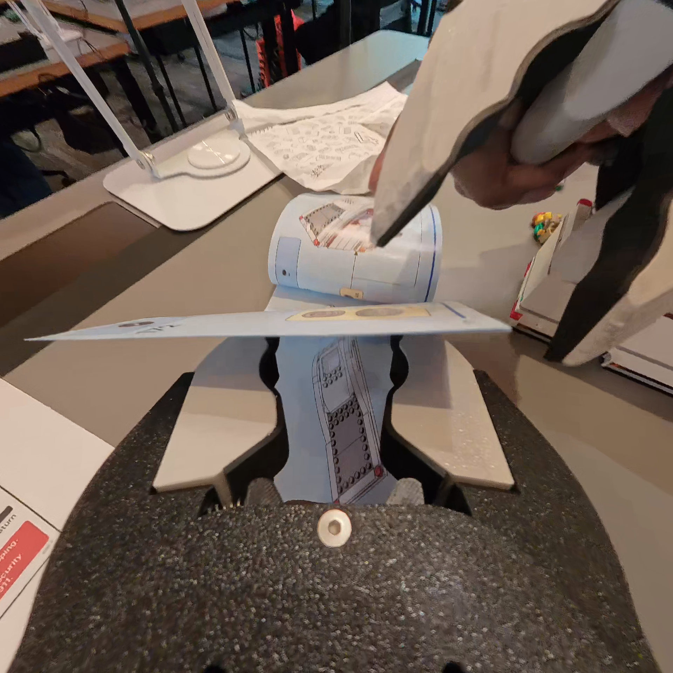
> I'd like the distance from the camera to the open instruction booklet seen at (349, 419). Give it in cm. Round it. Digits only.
19
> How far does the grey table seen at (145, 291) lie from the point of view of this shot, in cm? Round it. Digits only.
25
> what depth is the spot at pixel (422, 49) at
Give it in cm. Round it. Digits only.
55
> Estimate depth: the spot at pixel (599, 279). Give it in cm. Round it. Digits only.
8
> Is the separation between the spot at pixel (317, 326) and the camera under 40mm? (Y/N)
N
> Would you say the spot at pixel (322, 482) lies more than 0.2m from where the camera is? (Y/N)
N
